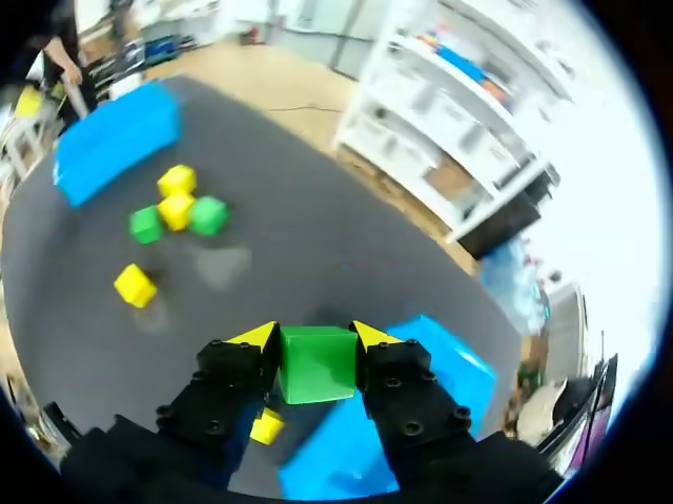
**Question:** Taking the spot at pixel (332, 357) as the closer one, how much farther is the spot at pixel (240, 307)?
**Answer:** 12.2 cm

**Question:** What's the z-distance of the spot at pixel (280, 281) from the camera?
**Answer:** 24.1 cm

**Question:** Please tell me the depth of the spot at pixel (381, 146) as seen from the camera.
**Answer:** 131.6 cm

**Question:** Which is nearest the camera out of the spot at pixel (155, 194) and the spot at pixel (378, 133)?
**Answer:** the spot at pixel (155, 194)

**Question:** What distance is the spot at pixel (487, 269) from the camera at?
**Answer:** 131.0 cm

